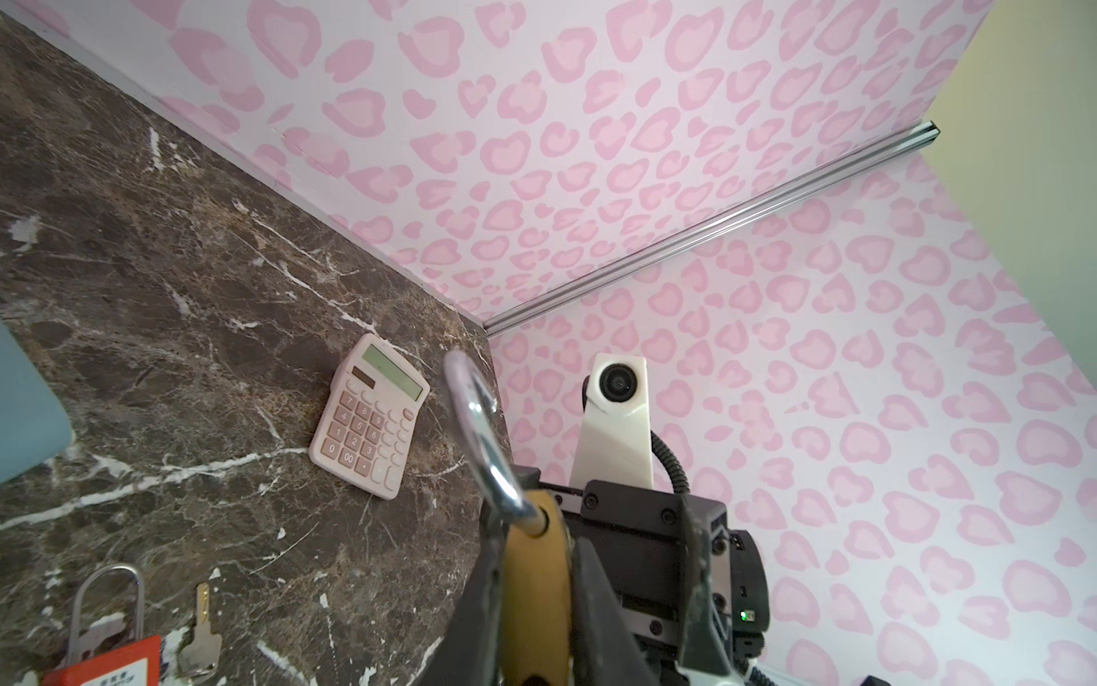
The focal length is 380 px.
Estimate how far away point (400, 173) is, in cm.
51.9
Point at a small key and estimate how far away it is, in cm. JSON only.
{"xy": [200, 655], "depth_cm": 24.6}
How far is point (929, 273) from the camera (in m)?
0.68
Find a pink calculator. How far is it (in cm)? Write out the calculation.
Location: (360, 446)
Edge pixels: (349, 481), (394, 350)
Size in the image = √((394 - 349)² + (481 - 350)²) = 139 px
True size ≈ 14.7 cm
Distance from the camera = focal length × true size / size in the image = 380 × 14.7 / 139 = 40.2 cm
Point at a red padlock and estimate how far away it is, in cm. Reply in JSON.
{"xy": [127, 661], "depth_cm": 20.6}
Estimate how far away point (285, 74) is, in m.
0.38
